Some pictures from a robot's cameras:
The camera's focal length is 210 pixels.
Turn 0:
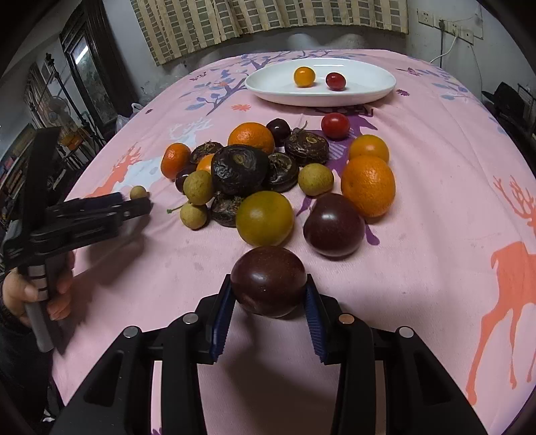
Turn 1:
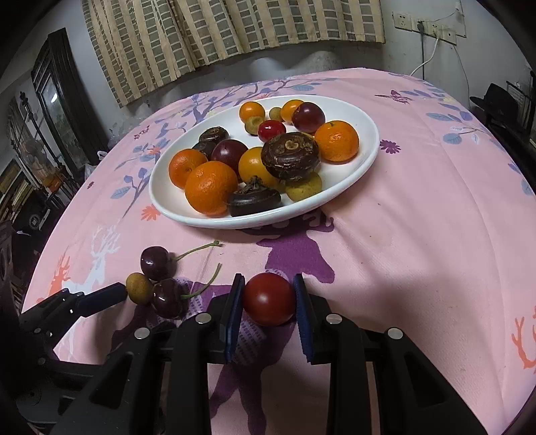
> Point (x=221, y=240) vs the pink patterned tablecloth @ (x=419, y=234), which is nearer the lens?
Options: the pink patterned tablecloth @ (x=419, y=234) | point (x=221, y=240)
the pink patterned tablecloth @ (x=419, y=234)
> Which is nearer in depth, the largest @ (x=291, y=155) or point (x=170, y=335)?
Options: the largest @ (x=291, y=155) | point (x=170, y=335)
point (x=170, y=335)
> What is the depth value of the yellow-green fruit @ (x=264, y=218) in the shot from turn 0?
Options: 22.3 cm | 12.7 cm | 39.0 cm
12.7 cm
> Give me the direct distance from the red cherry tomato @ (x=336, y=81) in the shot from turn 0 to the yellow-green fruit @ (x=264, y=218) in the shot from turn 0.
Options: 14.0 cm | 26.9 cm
26.9 cm
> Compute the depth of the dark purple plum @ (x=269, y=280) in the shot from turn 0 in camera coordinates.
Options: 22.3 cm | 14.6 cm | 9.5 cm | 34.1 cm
9.5 cm
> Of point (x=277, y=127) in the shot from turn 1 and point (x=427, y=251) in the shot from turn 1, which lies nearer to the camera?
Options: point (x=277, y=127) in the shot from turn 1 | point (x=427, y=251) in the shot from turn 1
point (x=427, y=251) in the shot from turn 1
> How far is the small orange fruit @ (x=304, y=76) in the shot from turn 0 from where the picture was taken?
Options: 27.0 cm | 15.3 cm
27.0 cm
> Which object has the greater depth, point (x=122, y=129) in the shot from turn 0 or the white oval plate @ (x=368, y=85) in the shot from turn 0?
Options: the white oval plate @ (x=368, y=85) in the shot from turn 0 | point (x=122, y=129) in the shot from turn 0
point (x=122, y=129) in the shot from turn 0
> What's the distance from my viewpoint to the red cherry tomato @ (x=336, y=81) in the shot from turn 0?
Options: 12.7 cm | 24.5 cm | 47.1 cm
24.5 cm
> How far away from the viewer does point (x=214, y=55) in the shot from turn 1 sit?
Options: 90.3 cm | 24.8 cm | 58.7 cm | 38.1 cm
58.7 cm
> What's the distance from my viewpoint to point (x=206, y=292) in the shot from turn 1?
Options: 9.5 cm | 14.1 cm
14.1 cm
